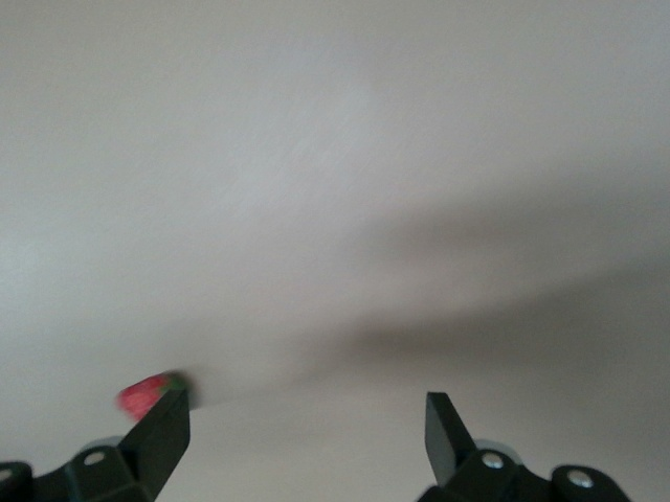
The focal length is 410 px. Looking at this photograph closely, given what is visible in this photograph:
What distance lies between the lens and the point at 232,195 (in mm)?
244

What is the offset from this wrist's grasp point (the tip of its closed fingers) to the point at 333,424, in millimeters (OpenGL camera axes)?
(8, -50, -95)

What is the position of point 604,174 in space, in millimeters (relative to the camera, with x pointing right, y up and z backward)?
(137, 40, -206)

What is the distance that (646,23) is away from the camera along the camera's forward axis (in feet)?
0.629

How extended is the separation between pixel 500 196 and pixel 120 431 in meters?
0.300

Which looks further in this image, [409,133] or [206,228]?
[206,228]

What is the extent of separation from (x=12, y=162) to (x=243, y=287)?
178mm

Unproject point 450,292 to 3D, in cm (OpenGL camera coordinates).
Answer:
(6.4, -2.3, -23.1)

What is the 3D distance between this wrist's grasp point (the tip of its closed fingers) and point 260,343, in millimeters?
101

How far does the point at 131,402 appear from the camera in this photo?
0.895ft

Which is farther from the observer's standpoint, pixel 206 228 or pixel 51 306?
pixel 51 306

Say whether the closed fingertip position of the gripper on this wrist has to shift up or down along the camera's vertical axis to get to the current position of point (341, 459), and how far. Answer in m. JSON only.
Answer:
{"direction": "down", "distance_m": 0.075}

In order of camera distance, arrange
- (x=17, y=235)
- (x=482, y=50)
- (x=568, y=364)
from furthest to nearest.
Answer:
(x=17, y=235), (x=568, y=364), (x=482, y=50)

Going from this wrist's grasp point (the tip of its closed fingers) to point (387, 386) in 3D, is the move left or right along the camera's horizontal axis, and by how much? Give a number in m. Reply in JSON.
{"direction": "right", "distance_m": 0.042}

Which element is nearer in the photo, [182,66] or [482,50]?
[482,50]

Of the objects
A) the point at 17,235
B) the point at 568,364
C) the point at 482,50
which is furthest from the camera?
the point at 17,235

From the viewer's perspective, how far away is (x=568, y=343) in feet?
0.737

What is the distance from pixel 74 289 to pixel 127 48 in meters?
0.161

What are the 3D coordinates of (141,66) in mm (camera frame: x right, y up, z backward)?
(-117, 111, -239)

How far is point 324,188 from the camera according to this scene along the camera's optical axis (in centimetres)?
23.3

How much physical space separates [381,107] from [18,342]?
11.92 inches

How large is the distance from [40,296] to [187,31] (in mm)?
206

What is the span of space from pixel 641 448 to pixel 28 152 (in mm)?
415

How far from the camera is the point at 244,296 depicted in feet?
0.833

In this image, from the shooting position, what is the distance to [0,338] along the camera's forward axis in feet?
0.964

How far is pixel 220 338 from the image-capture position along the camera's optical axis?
262 mm

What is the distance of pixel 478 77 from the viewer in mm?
209
